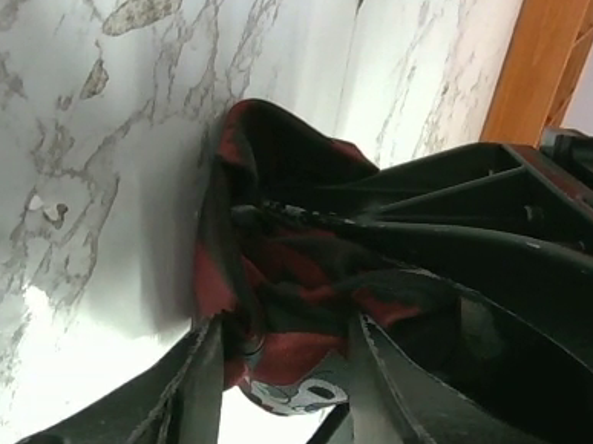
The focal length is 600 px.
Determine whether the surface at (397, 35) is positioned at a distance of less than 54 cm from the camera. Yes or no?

yes

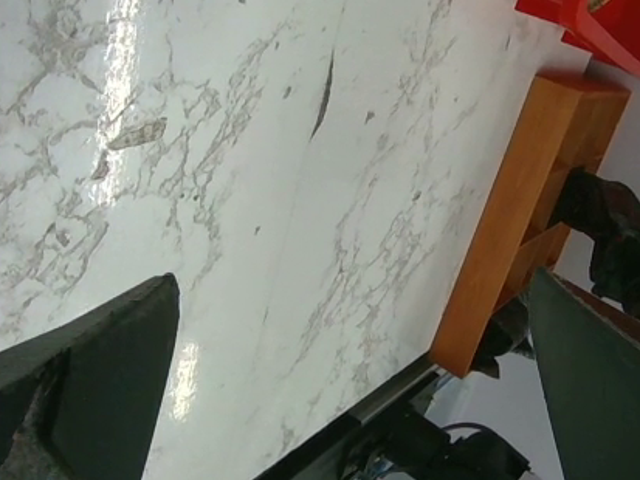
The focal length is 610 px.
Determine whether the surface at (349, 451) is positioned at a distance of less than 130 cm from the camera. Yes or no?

yes

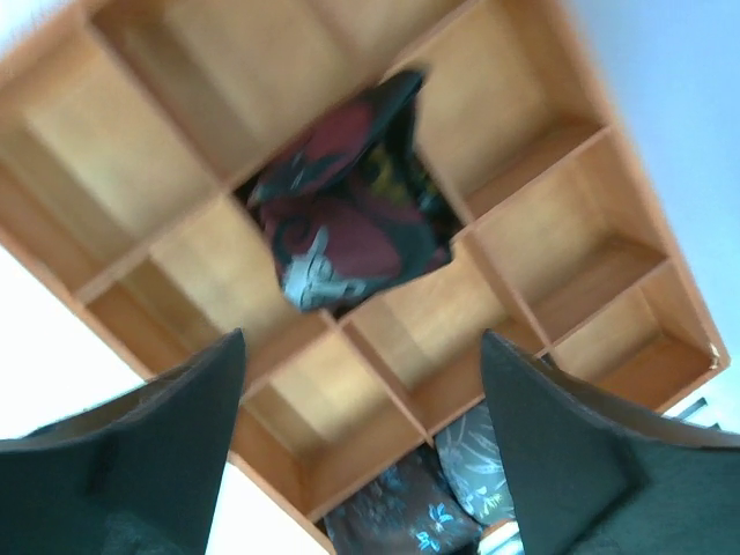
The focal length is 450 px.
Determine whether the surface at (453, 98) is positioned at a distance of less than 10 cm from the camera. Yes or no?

no

